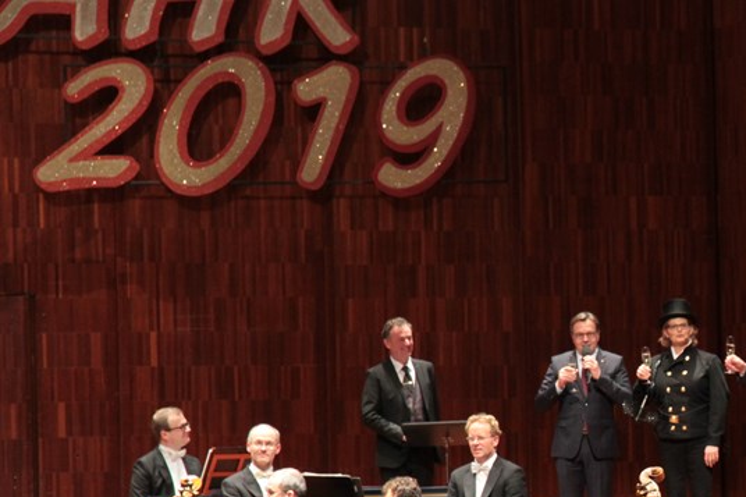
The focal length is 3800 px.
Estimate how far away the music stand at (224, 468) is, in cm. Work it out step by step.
Endpoints: (201, 493), (248, 453)
Actual size ~ 30.8 cm
Size in pixels = sqrt((248 - 201)**2 + (493 - 453)**2) = 62 px
Distance = focal length * actual size / size in pixels = 3800 * 30.8 / 62 = 1887.7 cm
